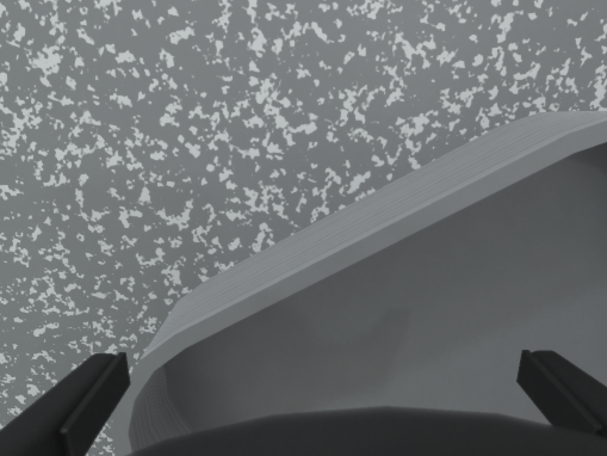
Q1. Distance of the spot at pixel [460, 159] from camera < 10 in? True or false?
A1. true

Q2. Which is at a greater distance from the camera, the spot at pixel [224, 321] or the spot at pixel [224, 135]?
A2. spot at pixel [224, 135]

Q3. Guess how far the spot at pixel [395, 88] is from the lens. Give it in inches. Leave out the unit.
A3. 5.5

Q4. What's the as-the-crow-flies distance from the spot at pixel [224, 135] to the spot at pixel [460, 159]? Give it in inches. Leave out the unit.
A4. 3.4

